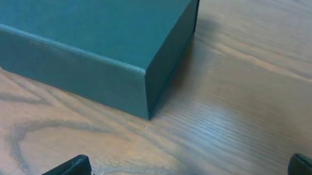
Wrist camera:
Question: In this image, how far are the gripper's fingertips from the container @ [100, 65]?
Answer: 13.0 cm

